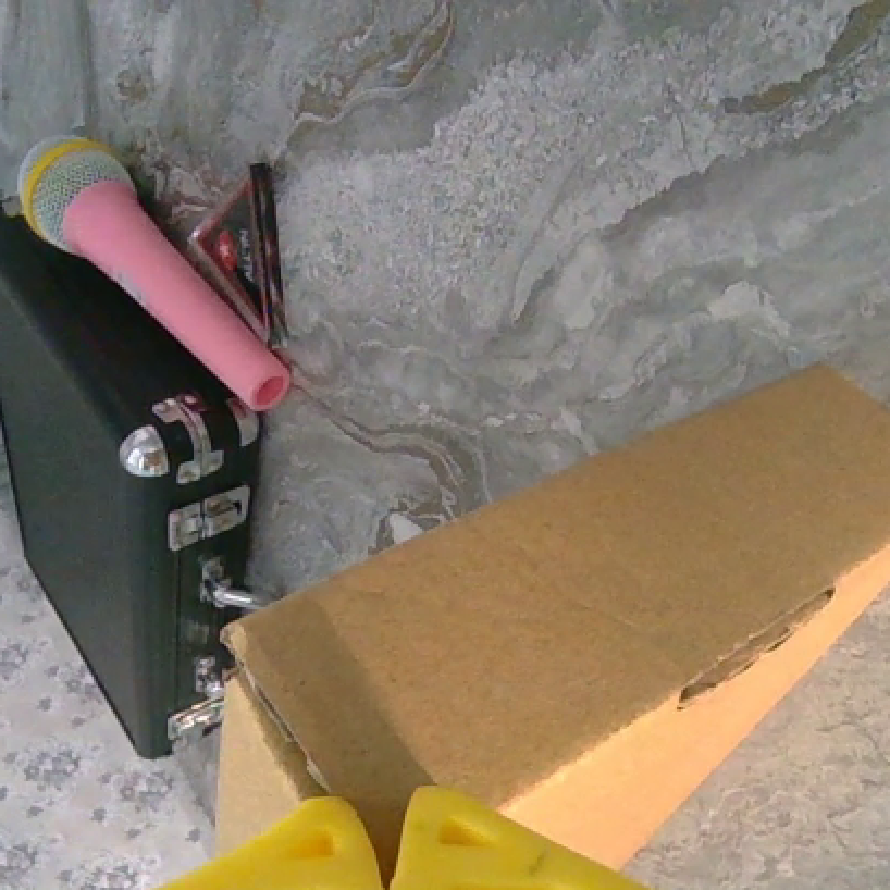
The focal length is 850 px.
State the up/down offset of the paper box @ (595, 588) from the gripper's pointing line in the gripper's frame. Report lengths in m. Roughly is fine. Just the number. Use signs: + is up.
0.01
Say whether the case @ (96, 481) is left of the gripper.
yes
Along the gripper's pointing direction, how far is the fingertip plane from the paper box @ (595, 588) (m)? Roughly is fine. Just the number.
0.04
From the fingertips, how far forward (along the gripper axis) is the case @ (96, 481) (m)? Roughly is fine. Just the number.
0.30
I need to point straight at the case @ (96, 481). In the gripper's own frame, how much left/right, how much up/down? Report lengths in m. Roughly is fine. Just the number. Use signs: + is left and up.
[0.13, -0.08]
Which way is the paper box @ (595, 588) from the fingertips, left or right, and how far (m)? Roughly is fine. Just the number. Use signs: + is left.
-0.03
